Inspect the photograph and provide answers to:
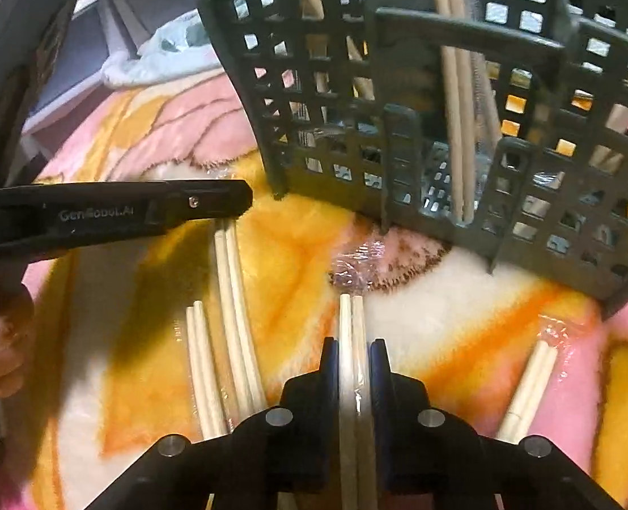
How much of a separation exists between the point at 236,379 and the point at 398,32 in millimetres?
124

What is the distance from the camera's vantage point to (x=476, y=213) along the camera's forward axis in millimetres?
118

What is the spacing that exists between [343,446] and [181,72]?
340 mm

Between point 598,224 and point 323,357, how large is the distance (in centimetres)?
10.0

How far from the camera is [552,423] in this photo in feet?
0.301

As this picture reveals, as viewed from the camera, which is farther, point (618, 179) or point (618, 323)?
point (618, 323)

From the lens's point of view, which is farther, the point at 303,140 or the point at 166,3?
the point at 166,3

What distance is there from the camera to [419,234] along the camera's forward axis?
0.145 meters

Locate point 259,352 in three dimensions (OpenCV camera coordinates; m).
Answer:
(-0.022, 0.038, 0.132)

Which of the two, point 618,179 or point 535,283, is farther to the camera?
point 535,283

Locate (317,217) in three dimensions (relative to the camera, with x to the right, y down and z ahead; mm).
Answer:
(2, -17, 161)

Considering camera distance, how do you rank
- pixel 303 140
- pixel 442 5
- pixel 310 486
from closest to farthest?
1. pixel 310 486
2. pixel 442 5
3. pixel 303 140

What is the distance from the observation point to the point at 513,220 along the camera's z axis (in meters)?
0.106

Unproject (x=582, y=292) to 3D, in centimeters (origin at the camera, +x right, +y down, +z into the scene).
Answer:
(11.1, 1.5, 11.3)

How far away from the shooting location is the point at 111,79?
1.042 feet

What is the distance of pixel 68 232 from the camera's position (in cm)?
7.6

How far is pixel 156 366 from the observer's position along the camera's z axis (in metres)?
0.138

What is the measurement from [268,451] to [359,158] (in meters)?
0.102

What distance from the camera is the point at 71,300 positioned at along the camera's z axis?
172 mm

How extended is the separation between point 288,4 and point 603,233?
12.6cm

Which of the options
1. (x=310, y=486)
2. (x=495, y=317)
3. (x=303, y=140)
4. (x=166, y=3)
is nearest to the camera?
(x=310, y=486)

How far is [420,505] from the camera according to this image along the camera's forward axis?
0.090 metres

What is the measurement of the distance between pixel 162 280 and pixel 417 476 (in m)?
0.145
